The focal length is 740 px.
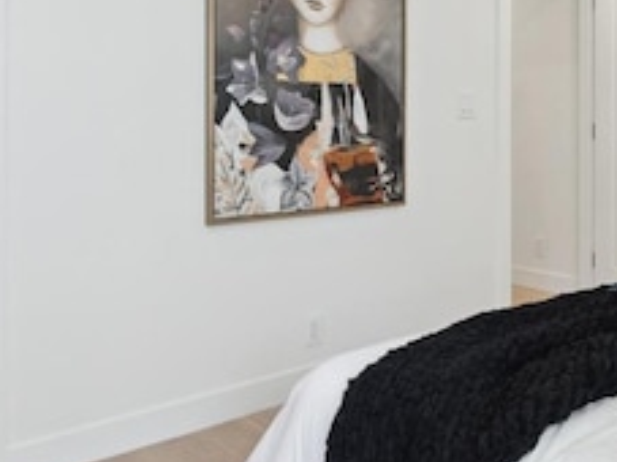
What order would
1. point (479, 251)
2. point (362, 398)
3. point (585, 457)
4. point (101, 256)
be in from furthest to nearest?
point (479, 251) > point (101, 256) > point (362, 398) > point (585, 457)

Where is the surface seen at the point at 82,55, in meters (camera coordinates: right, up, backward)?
(-0.75, 0.62, -2.62)

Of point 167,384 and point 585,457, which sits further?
point 167,384

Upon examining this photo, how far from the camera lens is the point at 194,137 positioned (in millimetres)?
2888

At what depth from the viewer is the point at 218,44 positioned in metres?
2.86

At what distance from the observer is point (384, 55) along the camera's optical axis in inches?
130

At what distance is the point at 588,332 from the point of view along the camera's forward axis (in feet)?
5.43

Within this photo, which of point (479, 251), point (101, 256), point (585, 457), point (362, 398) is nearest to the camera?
point (585, 457)

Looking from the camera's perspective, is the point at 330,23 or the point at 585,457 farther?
the point at 330,23

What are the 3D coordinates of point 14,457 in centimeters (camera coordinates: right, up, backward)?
(-91, -70, -268)

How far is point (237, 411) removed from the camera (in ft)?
10.3

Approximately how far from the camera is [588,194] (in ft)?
14.4

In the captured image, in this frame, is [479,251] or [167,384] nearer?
[167,384]

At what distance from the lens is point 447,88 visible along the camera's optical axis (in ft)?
11.7

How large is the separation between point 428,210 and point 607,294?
1650 mm

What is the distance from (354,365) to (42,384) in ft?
4.62

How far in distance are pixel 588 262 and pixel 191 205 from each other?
2.67 metres

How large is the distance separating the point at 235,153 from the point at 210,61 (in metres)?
0.37

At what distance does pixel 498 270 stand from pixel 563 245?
3.41ft

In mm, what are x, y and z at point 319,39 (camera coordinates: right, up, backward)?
(59, 827, -3097)

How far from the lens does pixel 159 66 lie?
2.77 meters

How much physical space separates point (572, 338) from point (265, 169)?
5.55ft

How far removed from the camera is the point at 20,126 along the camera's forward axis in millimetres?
2544
